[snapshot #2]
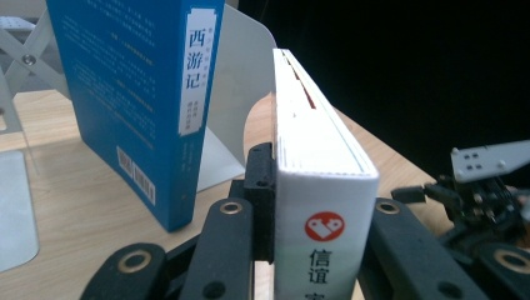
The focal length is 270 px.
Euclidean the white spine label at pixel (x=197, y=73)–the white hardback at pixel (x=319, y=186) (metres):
0.137
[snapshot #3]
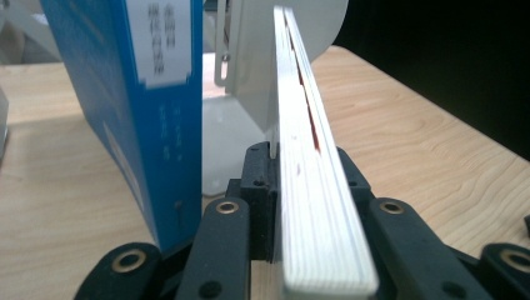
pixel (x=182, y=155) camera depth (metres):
0.126
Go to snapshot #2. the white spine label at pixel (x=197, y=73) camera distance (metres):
0.168
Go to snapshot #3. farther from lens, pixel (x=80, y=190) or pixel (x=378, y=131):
pixel (x=378, y=131)
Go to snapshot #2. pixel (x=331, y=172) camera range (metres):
0.055
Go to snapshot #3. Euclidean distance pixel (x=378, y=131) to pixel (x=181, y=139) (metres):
0.265
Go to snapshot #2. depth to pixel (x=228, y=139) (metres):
0.368
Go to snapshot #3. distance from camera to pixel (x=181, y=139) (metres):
0.120
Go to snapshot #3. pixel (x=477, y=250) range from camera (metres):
0.216
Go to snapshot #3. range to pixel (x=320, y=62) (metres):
0.454
